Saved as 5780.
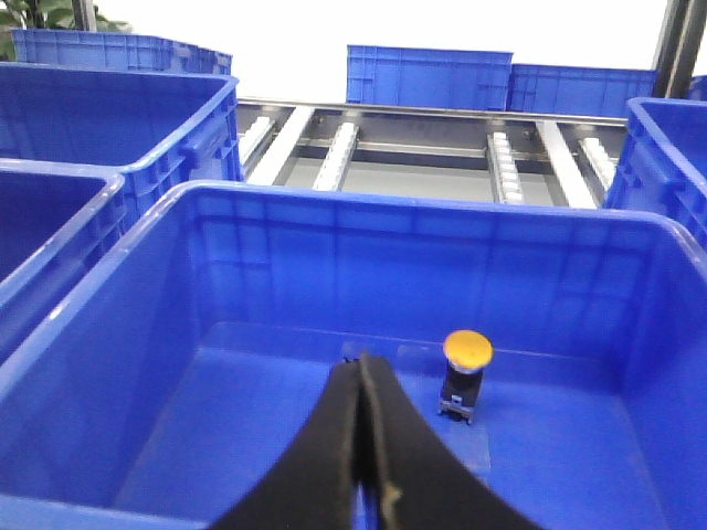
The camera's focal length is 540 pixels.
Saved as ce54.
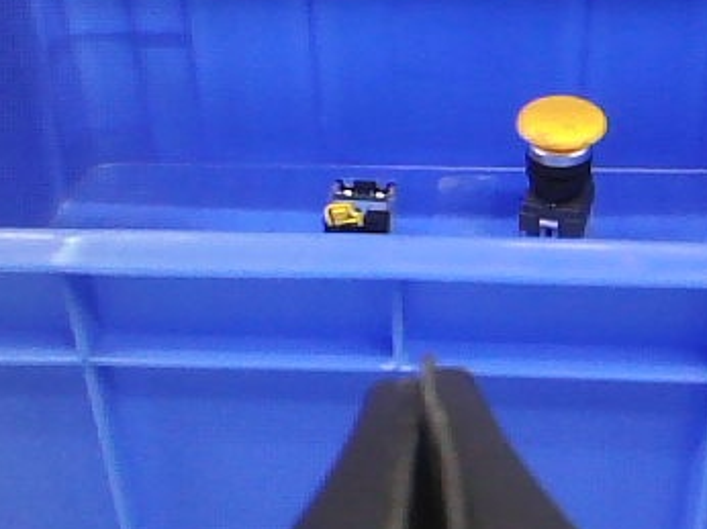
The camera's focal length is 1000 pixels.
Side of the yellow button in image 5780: right.
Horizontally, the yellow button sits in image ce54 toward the right.
